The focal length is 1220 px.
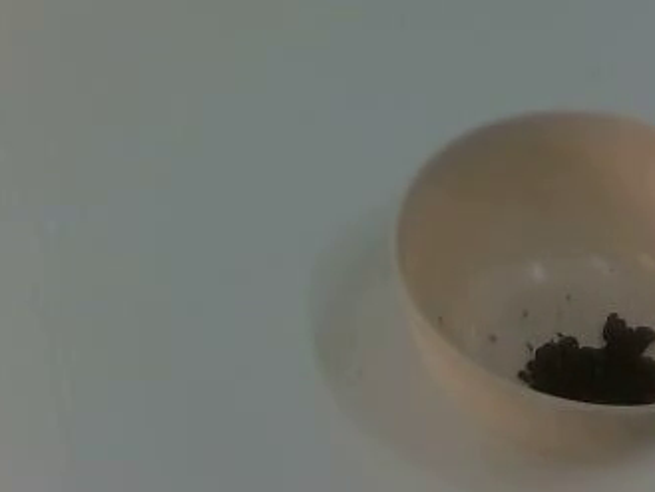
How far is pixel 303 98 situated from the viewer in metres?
0.594

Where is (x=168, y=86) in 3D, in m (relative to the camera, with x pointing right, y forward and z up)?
(-0.077, 0.598, 0.077)

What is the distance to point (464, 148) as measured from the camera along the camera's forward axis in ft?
1.552

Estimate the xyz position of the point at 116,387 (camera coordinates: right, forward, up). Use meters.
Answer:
(-0.082, 0.476, -0.055)

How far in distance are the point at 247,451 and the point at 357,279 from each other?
0.315 ft

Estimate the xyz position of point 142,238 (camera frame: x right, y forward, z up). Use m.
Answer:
(-0.080, 0.530, 0.003)

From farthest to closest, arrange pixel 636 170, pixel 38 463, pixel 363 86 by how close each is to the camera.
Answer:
pixel 363 86
pixel 636 170
pixel 38 463

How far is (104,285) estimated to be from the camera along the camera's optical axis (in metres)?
0.511

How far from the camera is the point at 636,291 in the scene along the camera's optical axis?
0.509 m

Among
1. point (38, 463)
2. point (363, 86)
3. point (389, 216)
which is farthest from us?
point (363, 86)

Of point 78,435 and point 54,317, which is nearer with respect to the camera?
point 78,435

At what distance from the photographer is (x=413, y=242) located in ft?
1.508

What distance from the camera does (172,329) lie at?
1.625 ft

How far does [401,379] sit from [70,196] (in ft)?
0.570

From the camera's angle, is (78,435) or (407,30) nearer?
(78,435)

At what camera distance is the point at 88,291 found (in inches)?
20.00

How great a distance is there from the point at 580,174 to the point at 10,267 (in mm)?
239

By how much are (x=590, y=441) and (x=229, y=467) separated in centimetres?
13.2

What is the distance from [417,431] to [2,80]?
0.277m

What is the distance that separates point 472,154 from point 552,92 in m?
0.140

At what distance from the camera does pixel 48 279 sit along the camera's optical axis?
1.679ft

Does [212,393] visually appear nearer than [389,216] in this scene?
Yes

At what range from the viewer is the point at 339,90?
1.967 ft
